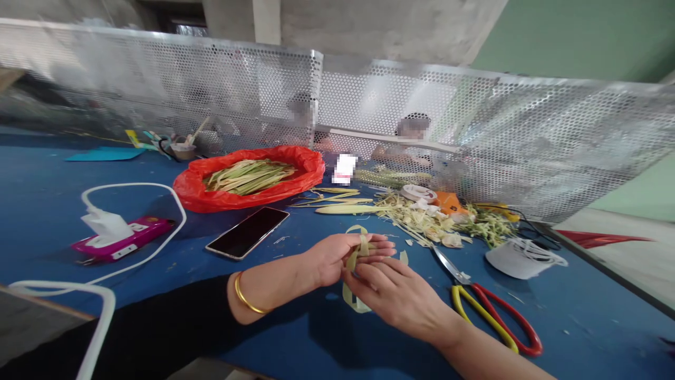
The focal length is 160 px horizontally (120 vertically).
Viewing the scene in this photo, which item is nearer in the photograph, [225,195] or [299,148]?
[225,195]

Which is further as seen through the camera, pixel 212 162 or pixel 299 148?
pixel 299 148

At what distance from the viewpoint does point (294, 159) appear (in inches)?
22.02

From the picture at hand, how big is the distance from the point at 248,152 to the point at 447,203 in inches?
26.15

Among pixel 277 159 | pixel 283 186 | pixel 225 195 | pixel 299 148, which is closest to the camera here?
pixel 225 195

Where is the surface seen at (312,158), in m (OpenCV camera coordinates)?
(-0.067, -0.130, 0.501)

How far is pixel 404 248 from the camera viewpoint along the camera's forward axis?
1.220 feet

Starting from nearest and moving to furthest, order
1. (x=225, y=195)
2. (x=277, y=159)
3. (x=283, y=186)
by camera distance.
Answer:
(x=225, y=195) → (x=283, y=186) → (x=277, y=159)

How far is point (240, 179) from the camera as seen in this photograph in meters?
0.440

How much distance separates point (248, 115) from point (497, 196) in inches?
66.74

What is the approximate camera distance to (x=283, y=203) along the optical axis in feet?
1.549

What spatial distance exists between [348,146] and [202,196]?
1145 millimetres

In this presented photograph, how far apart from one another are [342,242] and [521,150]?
64.3cm

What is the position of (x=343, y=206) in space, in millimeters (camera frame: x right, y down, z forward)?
(28, 66, 481)

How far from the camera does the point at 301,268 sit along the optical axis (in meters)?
0.201

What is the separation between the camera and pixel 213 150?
78.2 cm

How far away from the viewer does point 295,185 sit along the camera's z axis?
0.418 metres

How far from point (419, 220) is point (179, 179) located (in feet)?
1.815

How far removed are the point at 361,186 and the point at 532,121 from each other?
0.525 meters

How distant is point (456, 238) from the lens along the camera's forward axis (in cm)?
40.3

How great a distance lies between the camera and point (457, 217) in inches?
18.81

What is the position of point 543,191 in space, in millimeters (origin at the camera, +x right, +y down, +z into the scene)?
(684, 7, 532)
